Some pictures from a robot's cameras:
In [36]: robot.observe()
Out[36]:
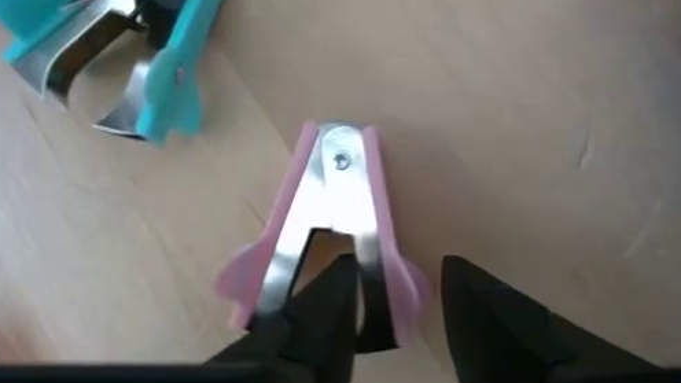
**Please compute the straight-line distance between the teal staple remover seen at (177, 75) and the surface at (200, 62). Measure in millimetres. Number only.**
18

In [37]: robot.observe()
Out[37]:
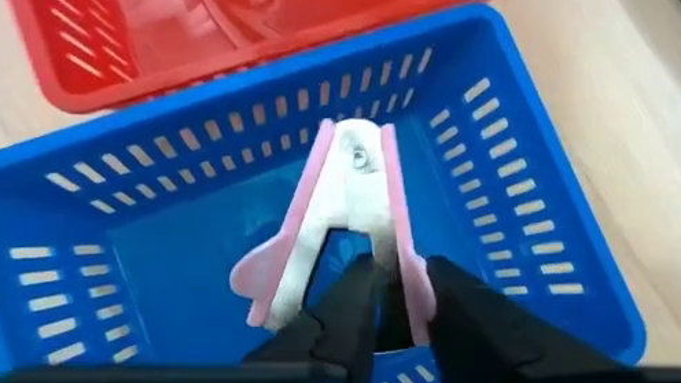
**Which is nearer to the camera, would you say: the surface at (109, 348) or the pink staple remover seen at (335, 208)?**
pink staple remover seen at (335, 208)

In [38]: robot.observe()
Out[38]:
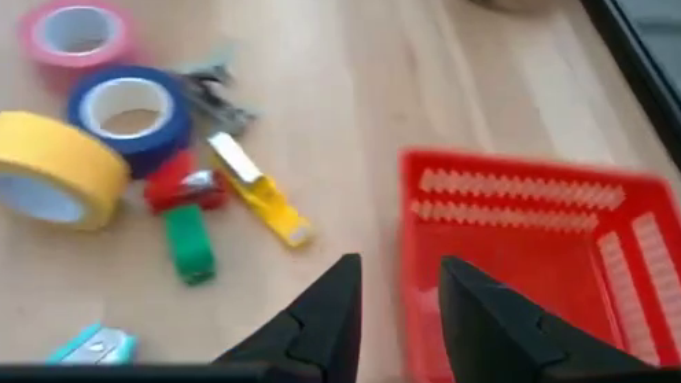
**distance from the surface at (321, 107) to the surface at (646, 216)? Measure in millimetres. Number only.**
204

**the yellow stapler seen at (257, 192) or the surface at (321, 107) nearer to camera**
yellow stapler seen at (257, 192)

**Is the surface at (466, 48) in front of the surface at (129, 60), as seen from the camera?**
No.

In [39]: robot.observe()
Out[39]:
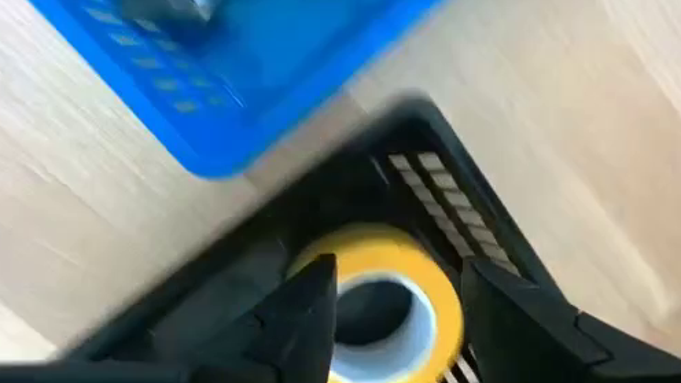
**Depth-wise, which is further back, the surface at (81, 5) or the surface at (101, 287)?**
surface at (101, 287)

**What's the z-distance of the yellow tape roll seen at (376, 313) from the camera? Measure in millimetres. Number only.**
167

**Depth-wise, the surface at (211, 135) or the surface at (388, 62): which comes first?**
surface at (211, 135)

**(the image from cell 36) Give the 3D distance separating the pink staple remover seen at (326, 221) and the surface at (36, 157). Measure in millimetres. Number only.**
94

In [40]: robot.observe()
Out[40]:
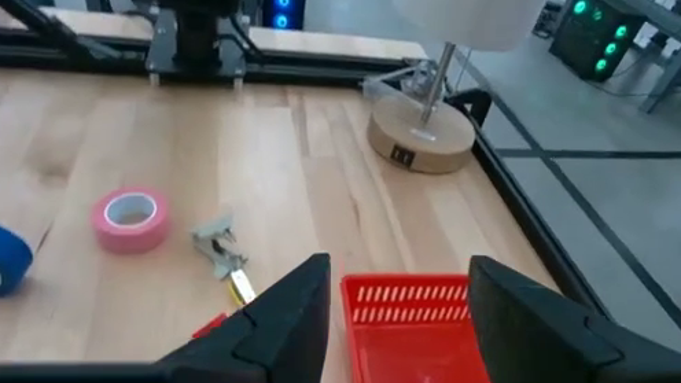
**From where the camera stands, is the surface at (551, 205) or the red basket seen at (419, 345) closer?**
red basket seen at (419, 345)

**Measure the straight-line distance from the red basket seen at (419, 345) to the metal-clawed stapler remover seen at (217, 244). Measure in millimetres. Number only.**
197

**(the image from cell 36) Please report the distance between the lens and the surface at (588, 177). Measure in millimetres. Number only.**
108

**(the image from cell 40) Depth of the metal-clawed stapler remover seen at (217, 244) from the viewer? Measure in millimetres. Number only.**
403

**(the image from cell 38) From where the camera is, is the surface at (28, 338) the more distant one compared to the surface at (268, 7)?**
No.

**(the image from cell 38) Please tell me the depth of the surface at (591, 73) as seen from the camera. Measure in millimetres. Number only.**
363

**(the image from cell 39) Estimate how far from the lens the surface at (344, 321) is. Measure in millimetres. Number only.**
167

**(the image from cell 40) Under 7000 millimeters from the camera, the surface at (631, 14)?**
Yes.

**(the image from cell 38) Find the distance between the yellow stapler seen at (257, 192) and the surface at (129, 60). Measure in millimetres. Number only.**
117

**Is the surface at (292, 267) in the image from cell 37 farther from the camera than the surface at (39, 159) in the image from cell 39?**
No.

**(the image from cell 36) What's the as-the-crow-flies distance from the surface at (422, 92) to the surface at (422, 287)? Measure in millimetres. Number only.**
50

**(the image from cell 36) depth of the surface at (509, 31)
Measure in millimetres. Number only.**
111

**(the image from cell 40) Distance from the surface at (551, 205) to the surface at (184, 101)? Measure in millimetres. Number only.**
1818

